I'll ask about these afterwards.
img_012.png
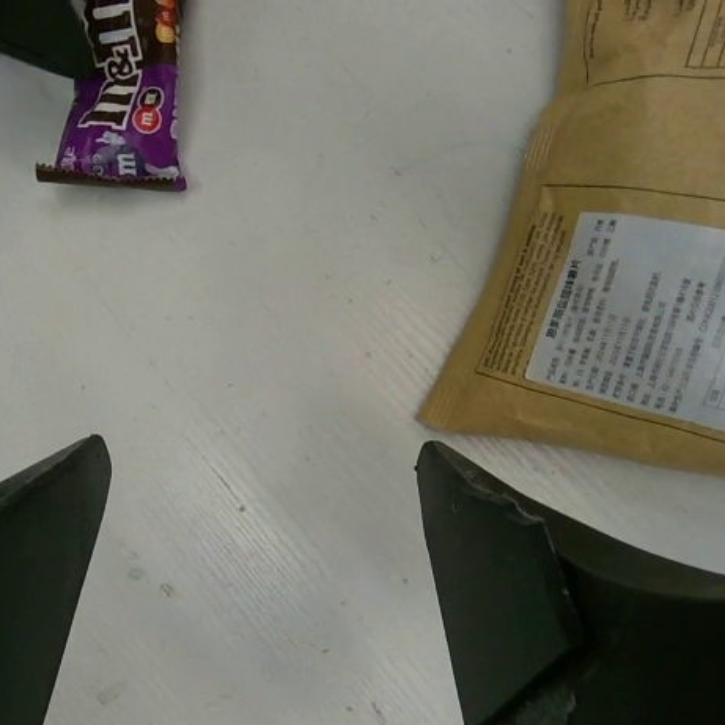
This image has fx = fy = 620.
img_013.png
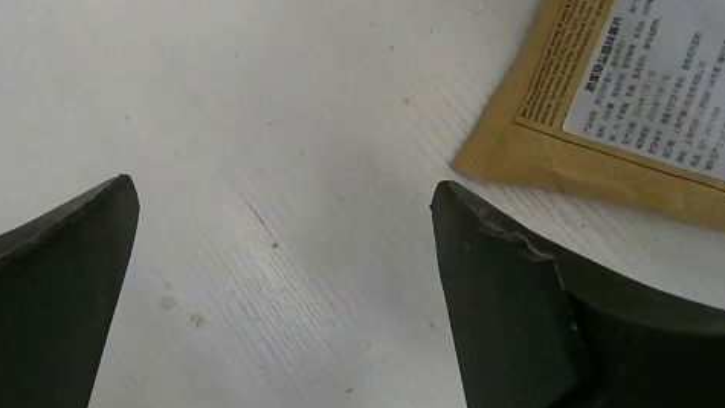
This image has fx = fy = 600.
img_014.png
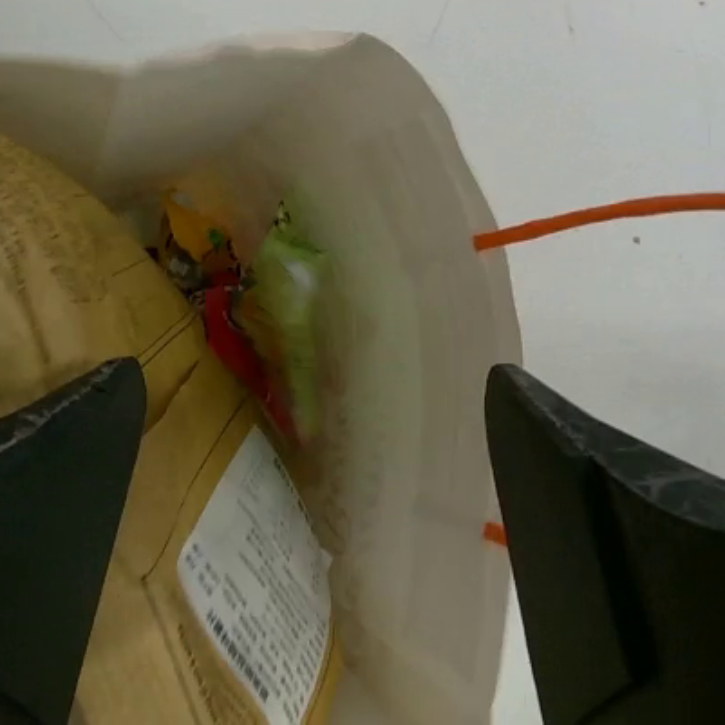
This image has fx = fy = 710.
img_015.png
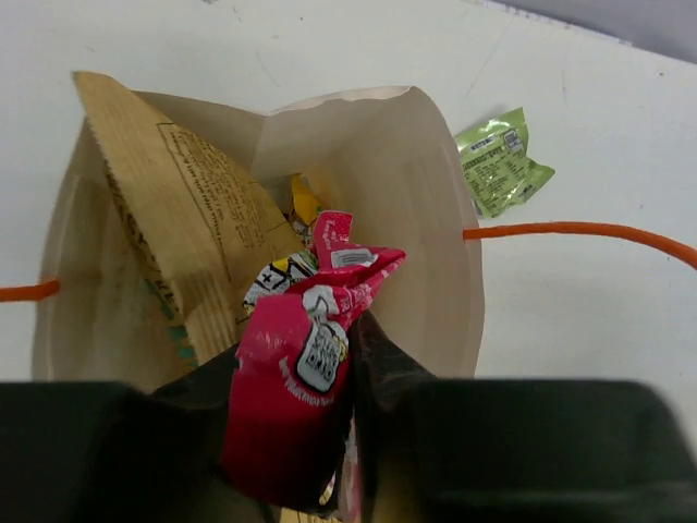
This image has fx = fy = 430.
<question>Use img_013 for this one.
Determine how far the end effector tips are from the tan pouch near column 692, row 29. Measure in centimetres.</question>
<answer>14.4cm</answer>
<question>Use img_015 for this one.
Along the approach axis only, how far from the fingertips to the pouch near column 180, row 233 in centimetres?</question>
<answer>1.5cm</answer>
